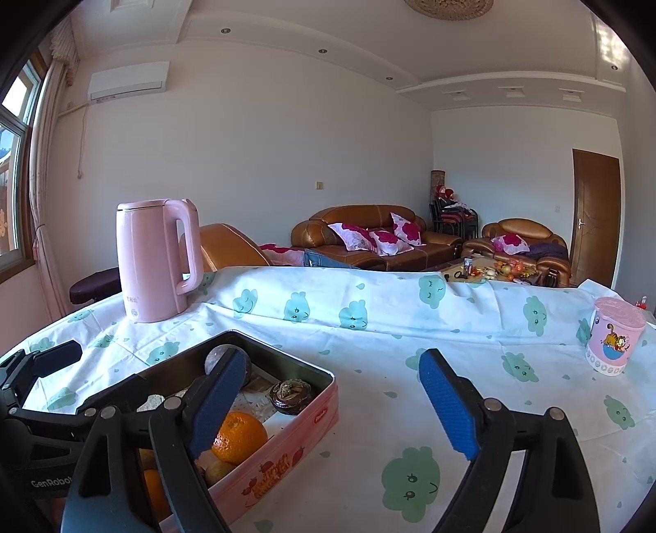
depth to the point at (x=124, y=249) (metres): 0.34
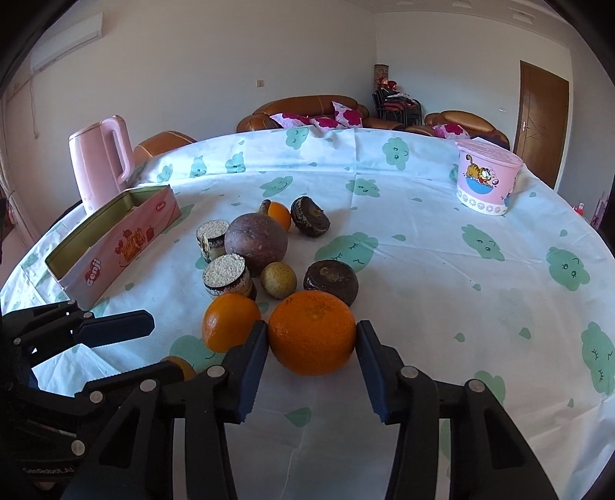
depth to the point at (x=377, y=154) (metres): 0.34
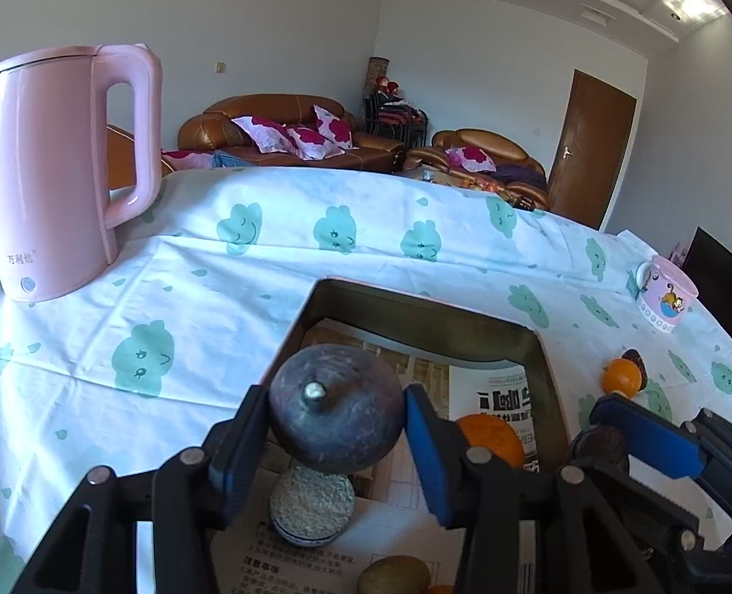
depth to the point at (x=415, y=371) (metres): 0.21
